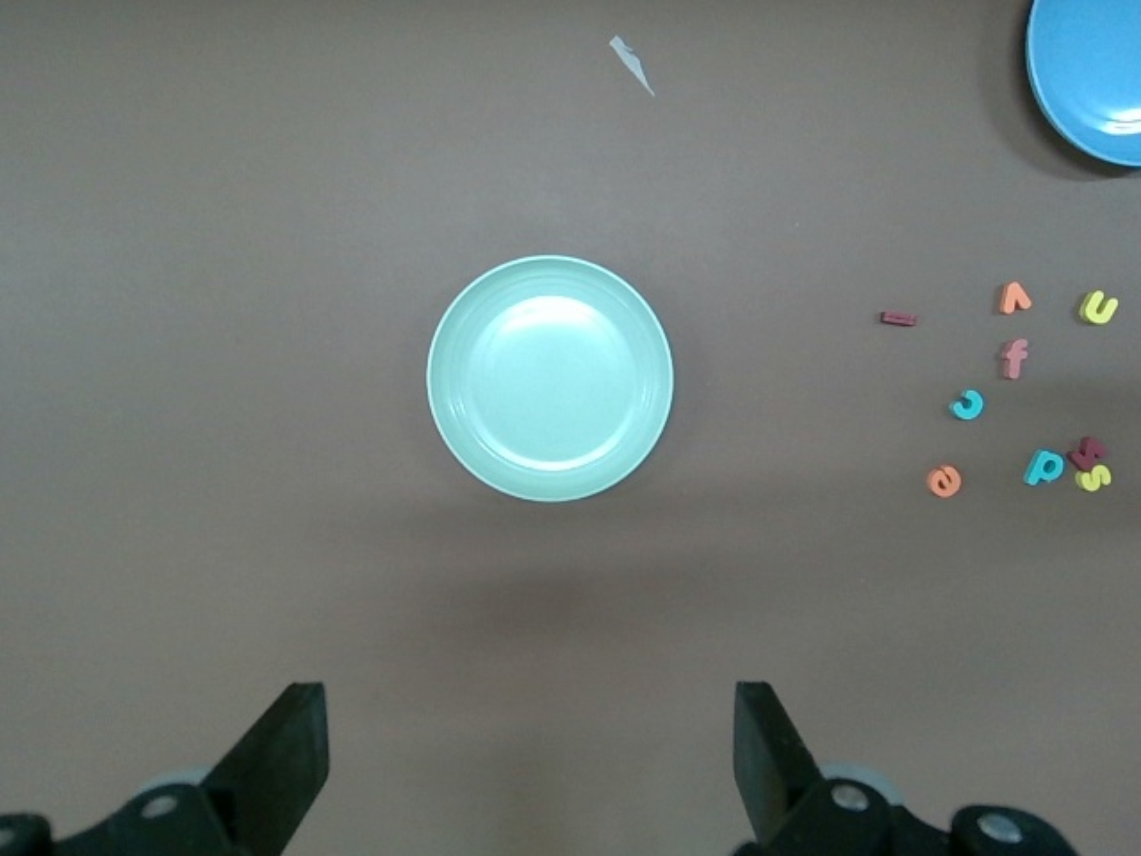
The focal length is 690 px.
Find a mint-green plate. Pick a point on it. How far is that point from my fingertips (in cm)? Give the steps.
Where the fingertips would meet: at (532, 697), depth ≈ 16.4 cm
Mint-green plate: at (548, 357), depth ≈ 57.2 cm
Forward = object depth - fingertip depth = 57.2 - 16.4 = 40.8 cm
Right of the fingertips ≈ -1.3 cm
Down from the fingertips ≈ -12.7 cm
Total distance = √(forward² + right² + down²) = √(40.8² + (-1.3)² + (-12.7)²) = 42.8 cm
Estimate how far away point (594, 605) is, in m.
0.605
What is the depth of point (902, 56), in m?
0.546
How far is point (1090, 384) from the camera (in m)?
0.583
